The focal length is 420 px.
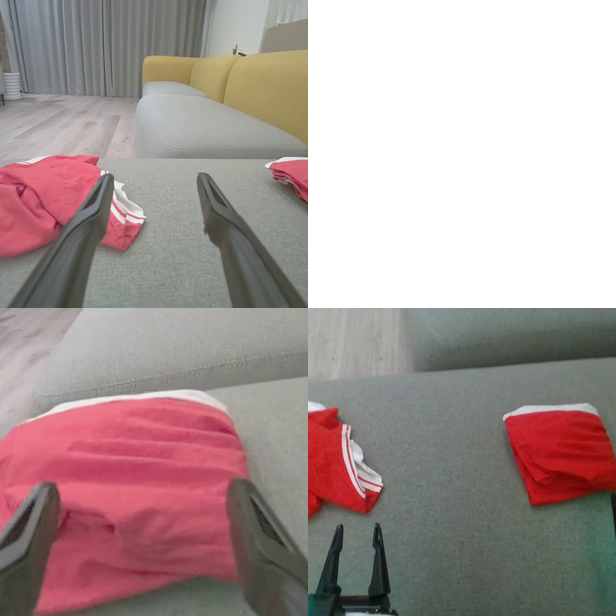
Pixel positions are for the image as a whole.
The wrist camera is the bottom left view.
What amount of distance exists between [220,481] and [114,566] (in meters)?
0.067

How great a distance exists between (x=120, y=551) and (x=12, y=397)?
62.02 inches

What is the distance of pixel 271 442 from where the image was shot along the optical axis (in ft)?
0.983

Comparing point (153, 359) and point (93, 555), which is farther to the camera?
point (153, 359)

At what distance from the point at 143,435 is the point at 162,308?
60.6cm

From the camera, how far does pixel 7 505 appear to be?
0.228 meters

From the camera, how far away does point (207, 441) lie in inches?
9.61

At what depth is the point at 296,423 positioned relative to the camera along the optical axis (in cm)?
31.8

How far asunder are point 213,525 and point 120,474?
59 mm

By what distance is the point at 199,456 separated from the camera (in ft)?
0.738

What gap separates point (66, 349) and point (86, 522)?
587mm

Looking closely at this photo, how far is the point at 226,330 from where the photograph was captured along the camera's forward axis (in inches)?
24.89

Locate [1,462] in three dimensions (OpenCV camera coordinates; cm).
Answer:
(-9.4, 0.1, 25.1)

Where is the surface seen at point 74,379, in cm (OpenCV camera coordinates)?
(-12.0, -12.3, 62.1)

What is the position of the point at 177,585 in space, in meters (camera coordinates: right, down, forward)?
(0.011, 0.061, 0.205)

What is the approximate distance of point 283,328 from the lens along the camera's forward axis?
0.610 m

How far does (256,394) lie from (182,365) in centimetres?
22.4

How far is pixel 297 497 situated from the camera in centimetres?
24.5

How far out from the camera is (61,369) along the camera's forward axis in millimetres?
654
